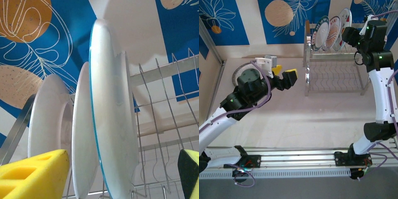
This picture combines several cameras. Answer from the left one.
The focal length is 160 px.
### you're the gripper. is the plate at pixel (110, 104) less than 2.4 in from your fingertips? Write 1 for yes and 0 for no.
1

